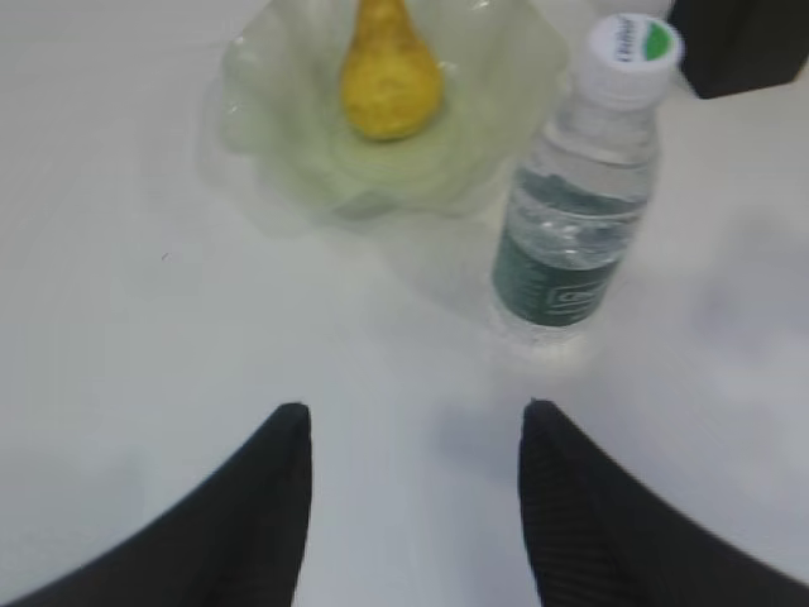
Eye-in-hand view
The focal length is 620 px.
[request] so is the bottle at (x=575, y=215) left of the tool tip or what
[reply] no
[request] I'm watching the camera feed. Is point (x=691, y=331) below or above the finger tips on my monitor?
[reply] above
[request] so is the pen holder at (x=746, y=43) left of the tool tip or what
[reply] no
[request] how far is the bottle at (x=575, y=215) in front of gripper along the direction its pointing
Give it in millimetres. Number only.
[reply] 142
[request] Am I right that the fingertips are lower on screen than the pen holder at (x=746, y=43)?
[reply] yes
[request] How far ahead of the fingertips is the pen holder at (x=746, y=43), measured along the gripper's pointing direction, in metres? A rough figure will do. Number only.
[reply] 0.33
